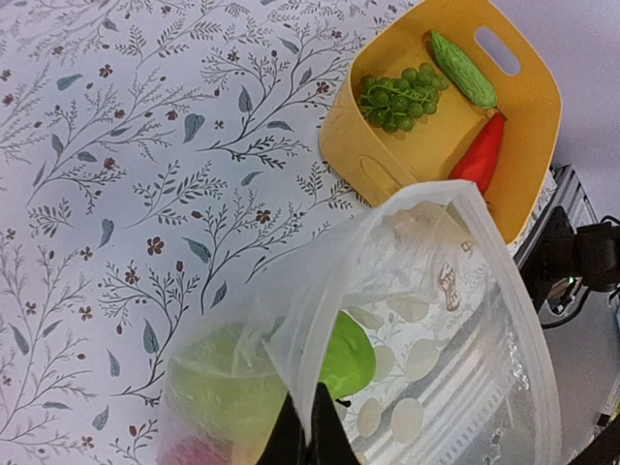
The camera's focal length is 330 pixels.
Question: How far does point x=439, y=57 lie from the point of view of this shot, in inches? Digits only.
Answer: 15

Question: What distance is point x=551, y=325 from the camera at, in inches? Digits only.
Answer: 16

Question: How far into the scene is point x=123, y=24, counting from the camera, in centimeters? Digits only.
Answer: 29

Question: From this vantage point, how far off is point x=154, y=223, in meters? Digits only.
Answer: 0.28

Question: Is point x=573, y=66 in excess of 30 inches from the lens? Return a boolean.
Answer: False

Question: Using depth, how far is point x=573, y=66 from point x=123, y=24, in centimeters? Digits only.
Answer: 63

